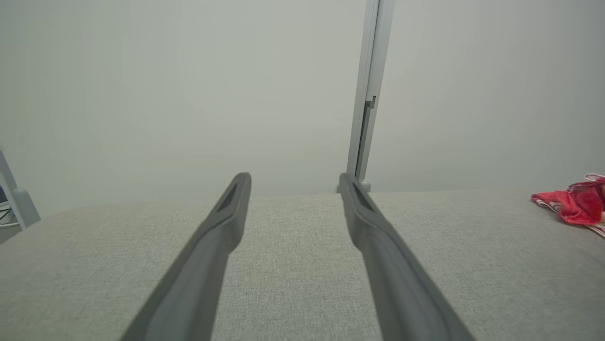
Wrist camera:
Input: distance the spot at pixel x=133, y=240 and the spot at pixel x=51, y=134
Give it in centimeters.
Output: Around 56.6 cm, point to point.
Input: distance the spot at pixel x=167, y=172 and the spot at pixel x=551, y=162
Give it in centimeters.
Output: Around 125.6 cm, point to point.
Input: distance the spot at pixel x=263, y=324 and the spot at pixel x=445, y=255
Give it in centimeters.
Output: Around 21.9 cm, point to point.
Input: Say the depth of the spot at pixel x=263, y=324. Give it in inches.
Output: Around 7.8 in.
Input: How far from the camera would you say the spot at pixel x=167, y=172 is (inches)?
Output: Its depth is about 26.1 in.
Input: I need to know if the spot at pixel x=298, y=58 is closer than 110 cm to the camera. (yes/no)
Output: Yes.
